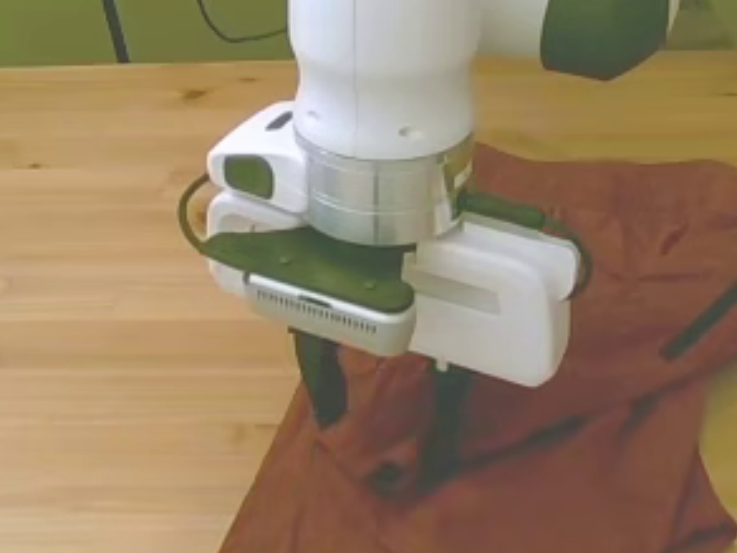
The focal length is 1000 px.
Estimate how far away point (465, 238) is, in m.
0.478
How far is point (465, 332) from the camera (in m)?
0.496
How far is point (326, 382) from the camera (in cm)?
57.2
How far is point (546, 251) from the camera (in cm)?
47.2
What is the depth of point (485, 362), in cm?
49.9
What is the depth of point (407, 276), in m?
0.501
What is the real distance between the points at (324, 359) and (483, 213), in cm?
14.9
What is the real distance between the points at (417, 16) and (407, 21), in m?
0.005
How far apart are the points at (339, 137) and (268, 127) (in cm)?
7.6
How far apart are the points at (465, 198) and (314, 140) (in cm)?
7.9
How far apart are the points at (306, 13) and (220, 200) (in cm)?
13.9
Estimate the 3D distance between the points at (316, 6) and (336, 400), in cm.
27.2
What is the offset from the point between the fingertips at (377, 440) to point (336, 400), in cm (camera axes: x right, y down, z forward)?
-2.4, -2.2, 0.5
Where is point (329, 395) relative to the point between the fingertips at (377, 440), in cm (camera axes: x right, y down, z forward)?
-2.8, -2.9, -0.7
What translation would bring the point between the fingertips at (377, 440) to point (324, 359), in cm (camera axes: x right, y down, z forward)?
-2.9, -5.3, -2.6
